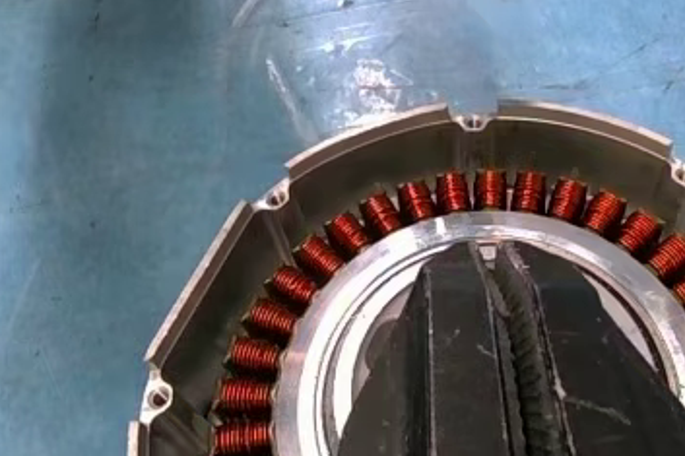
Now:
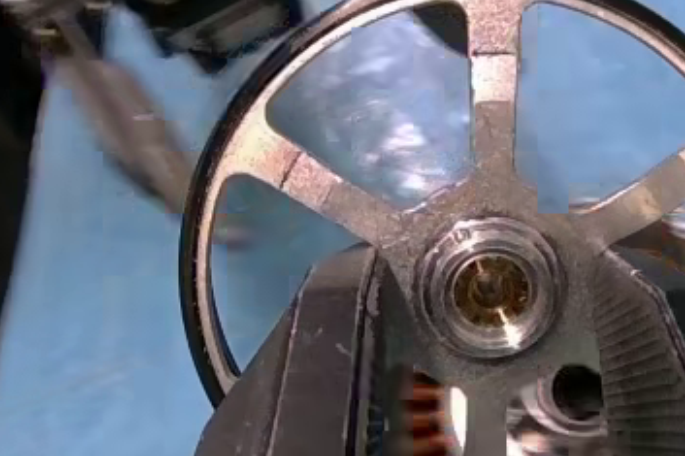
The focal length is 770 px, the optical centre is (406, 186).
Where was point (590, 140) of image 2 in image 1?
[559, 35]
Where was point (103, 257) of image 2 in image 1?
out of view
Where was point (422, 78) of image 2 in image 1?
out of view
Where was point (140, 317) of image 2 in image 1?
out of view
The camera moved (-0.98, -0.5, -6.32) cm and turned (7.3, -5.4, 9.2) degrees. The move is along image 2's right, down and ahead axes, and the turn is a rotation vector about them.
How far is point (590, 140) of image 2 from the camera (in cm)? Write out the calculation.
In image 1: (559, 35)
Lens distortion: small
Corrected for the turn = (559, 35) rotated by (-7.3, 5.4, -9.2) degrees = (614, 104)
Shift in y = 104 - 140 = -36 px
Pixels from centre = 104 - 186 = -82 px
Depth = (focal length * move down - pixels from centre * move ahead) / shift = (770 * (-0.5) - (-82) * (-6.32)) / (-36) = (-385 - 518.24) / (-36) = -903.24 / (-36) = 25.1 cm
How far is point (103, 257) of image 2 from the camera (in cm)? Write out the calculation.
In image 1: out of view, so can't triangulate
Depth by eye ≈ 27.4 cm
